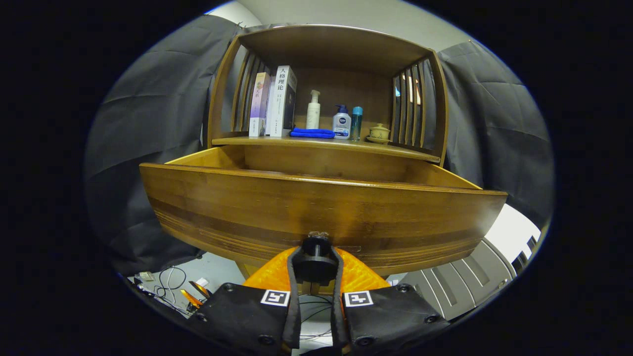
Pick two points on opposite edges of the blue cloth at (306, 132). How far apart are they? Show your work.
Physical size ≈ 13.4 cm
Edge pixels: (290, 132), (334, 134)
Apparent size = √((334 − 290)² + (134 − 132)²) = 44 px
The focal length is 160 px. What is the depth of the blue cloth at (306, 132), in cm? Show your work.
Distance = focal length × physical size ÷ apparent size = 160 × 13.4 ÷ 44 = 48.7 cm
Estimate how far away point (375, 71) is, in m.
0.485
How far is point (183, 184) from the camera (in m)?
0.132
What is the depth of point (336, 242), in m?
0.145
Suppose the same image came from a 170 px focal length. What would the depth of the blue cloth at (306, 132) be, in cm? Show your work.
Distance = focal length × physical size ÷ apparent size = 170 × 13.4 ÷ 44 = 51.8 cm
